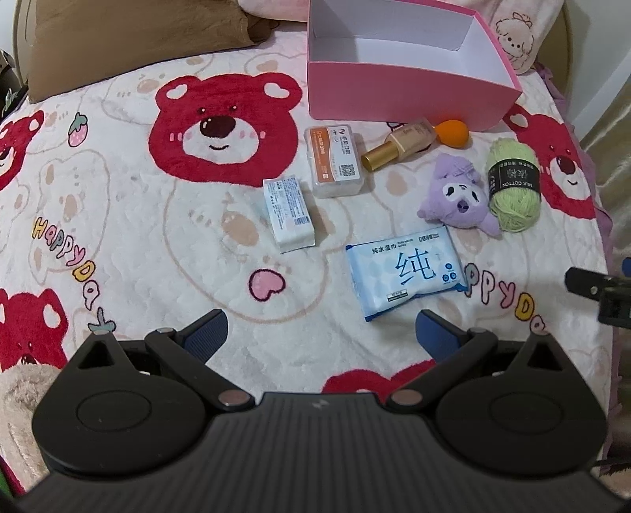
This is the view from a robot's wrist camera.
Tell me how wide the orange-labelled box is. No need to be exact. 2 inches
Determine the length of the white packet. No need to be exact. 3 inches
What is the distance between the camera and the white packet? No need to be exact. 11 inches
